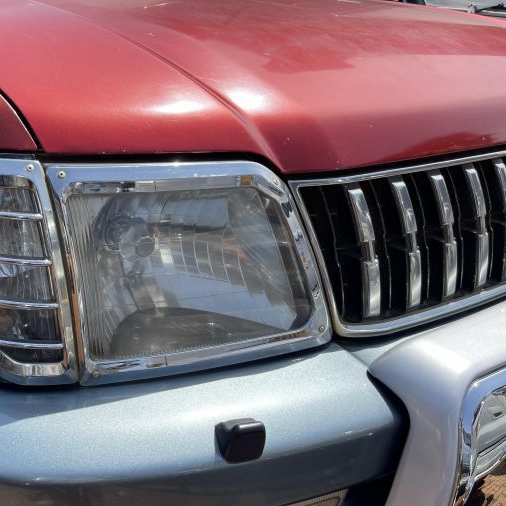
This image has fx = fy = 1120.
At what distance from the camera does the point at (x=230, y=376) appear?
Somewhere near 1.2 m.
What's the camera's distance to the chrome grille slat located at (x=366, y=251)?
I'd say 1.2 m.
What depth would a depth sensor at the camera report for the point at (x=464, y=176)?
Close to 1.3 m.
Give me the direct distance from the point at (x=464, y=176) to the chrome grille slat located at (x=366, y=251).
About 0.2 m.
From the point at (x=230, y=376), how far is the point at (x=383, y=306)?
It's about 0.2 m.
Work out how far the point at (x=364, y=289) is from the camera's viewpoint.
Its depth is about 1.2 m.
